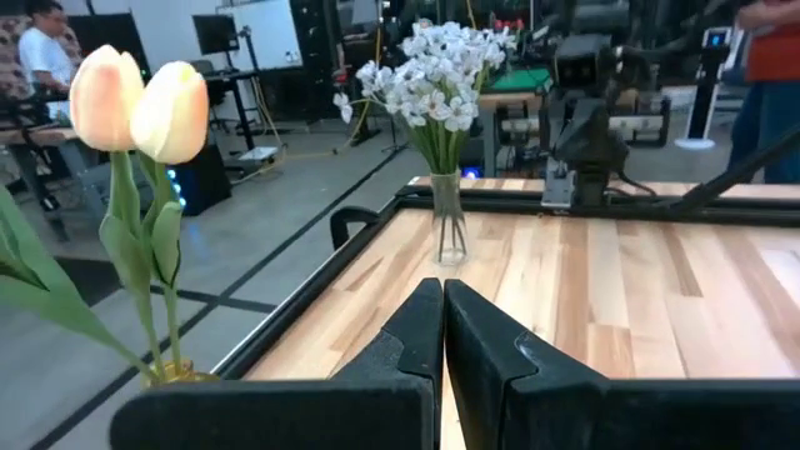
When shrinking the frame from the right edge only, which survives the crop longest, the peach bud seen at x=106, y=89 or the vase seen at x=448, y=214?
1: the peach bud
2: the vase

1

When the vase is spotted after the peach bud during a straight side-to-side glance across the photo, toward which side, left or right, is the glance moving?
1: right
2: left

1

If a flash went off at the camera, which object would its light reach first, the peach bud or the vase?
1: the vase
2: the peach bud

2

